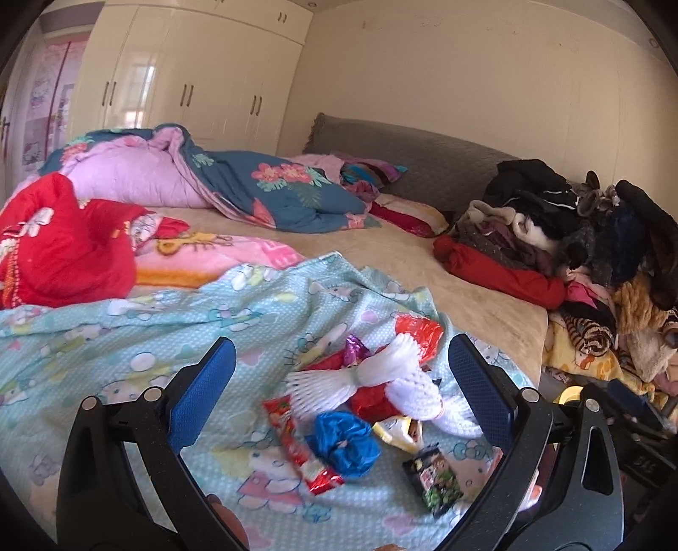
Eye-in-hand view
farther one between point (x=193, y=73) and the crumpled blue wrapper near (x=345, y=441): Point (x=193, y=73).
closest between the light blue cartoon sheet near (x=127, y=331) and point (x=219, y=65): The light blue cartoon sheet near (x=127, y=331).
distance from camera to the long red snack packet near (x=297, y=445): 189 millimetres.
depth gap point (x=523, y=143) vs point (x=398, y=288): 624 millimetres.
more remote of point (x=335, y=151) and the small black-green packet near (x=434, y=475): Point (x=335, y=151).
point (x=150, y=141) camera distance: 788 millimetres.
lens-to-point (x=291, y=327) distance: 373 millimetres.
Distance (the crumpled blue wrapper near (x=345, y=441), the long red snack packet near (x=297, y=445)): 48 millimetres.
